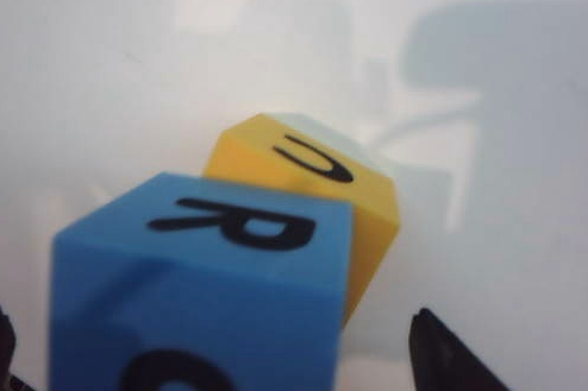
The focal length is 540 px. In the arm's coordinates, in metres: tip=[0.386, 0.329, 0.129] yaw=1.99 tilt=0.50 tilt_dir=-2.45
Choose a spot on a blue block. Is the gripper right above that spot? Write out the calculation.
Blue block: at (199, 289)
Going straight down, the gripper lands at: (212, 328)
Error right in the picture ~ -0.001 m
Error up in the picture ~ 0.010 m
Picture right, in the arm's axes = (cos(yaw), sin(yaw)) = (cos(1.99), sin(1.99)) = (-0.407, 0.913)
Picture up, in the arm's axes = (-sin(yaw), cos(yaw)) = (-0.913, -0.407)
Move = error right * picture right + error up * picture up = -0.001 * (-0.407, 0.913) + 0.010 * (-0.913, -0.407) = (-0.009, -0.005) m
New position = tip + move = (0.386, 0.329) + (-0.009, -0.005) = (0.377, 0.324) m
Distance to move = sqrt((-0.009)**2 + (-0.005)**2) = 0.010 m
Lined up (within 0.02 m)? 0.010 < 0.02, so yes
